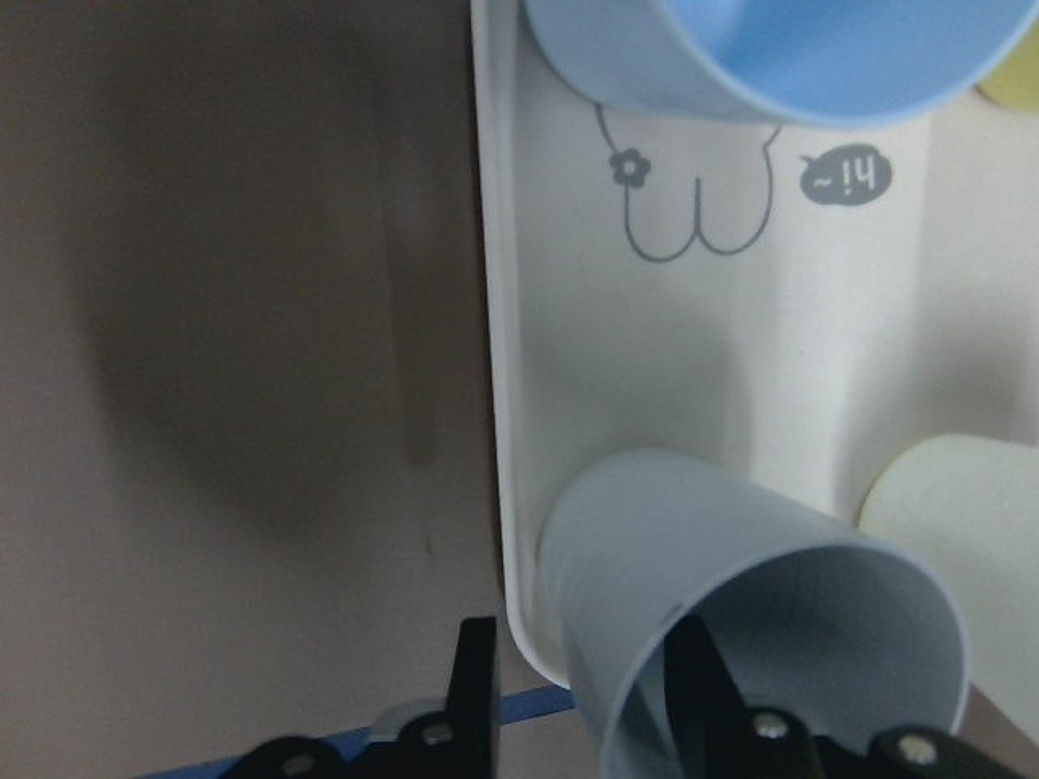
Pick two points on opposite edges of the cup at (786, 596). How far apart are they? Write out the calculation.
True size ≈ 8.6 cm
Opposite edges: (563, 625), (933, 577)
Size in the image = √((933 − 563)² + (625 − 577)²) = 373 px
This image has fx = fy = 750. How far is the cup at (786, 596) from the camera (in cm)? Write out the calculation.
Distance = focal length × true size / size in the image = 750 × 8.6 / 373 = 17.3 cm
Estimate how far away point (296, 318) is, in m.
0.18
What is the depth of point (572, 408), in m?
0.20
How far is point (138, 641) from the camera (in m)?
0.19
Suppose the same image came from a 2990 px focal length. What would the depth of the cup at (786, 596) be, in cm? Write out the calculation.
Distance = focal length × true size / size in the image = 2990 × 8.6 / 373 = 68.9 cm
